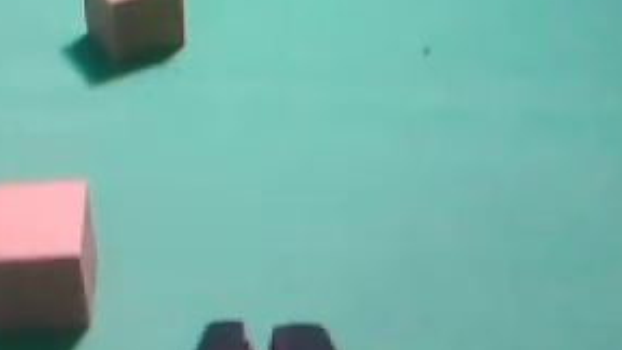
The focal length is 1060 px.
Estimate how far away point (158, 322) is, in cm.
29.6
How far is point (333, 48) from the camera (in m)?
0.402
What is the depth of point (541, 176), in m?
0.341
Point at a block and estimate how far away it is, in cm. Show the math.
Pixel: (29, 247)
Edge pixels: (32, 182), (32, 329)
Size in the image = 329 - 182 = 147 px
Physical size ≈ 4.0 cm
Depth = focal length * physical size / size in the image = 1060 * 4.0 / 147 = 28.8 cm
